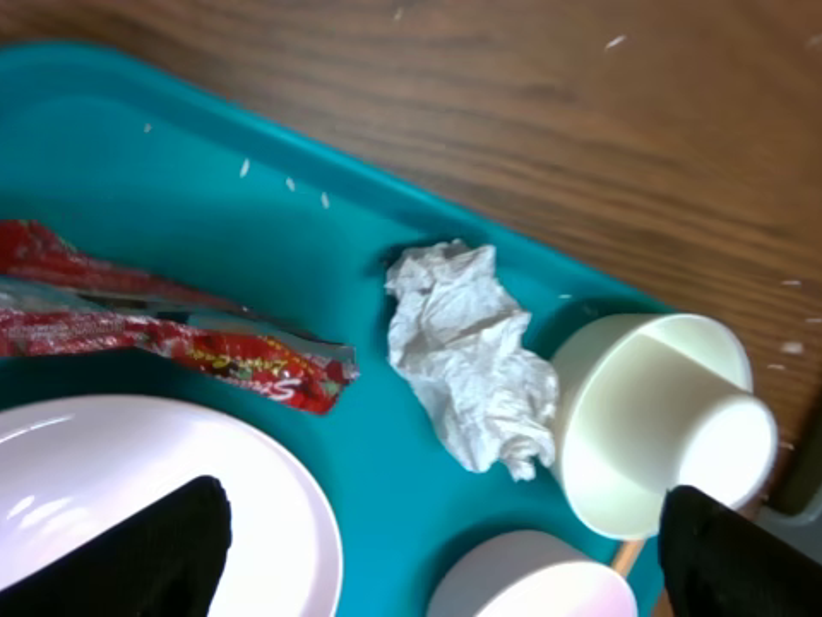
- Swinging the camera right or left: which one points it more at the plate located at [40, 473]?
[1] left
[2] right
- 1
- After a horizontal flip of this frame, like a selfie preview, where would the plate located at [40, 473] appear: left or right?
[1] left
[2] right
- 2
